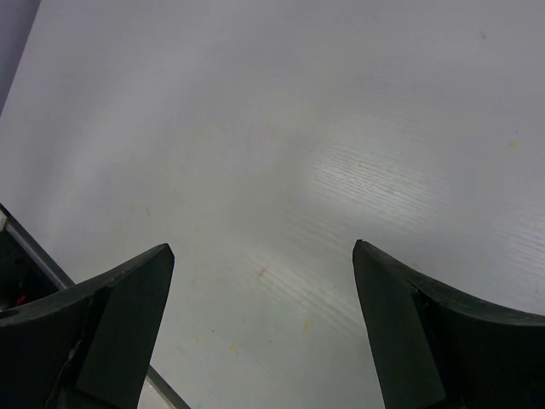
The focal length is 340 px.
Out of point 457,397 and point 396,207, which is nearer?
point 457,397

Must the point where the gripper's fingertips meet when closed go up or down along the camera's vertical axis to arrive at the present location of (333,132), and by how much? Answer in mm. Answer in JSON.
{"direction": "up", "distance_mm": 76}

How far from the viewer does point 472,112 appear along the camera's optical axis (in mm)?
209

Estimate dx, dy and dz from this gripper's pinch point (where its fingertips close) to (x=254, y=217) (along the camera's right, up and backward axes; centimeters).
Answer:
(-1.1, 1.0, -13.2)

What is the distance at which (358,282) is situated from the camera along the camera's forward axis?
0.143 meters

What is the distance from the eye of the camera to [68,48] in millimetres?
486

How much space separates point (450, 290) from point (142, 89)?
1.270 ft

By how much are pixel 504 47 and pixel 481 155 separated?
0.069 m

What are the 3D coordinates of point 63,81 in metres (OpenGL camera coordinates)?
(-0.304, 0.181, -0.480)

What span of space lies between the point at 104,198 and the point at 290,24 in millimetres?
279

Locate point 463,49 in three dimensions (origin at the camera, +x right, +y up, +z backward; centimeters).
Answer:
(12.4, 10.2, -21.7)

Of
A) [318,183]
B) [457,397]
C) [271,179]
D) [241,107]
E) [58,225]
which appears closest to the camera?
[457,397]

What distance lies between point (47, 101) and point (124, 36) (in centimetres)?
18.1

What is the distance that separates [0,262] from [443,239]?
51.0 cm

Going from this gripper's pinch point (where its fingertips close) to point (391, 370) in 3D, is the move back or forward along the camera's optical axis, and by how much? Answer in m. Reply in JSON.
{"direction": "back", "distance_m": 0.046}

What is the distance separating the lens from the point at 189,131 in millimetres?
335

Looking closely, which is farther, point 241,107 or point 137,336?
point 241,107

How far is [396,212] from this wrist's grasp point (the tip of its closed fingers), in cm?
11.6

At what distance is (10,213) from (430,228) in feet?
1.898

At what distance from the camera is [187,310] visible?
11.95 inches

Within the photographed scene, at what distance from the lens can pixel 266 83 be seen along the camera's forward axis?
0.294 meters

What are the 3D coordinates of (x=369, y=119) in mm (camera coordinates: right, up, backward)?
(69, 63, -243)

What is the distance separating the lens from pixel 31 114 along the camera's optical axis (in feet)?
1.696

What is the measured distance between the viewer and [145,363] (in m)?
0.117

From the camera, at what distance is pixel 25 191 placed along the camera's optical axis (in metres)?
0.490

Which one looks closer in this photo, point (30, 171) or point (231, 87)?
point (231, 87)

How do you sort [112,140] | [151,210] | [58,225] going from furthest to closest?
[58,225] > [112,140] > [151,210]
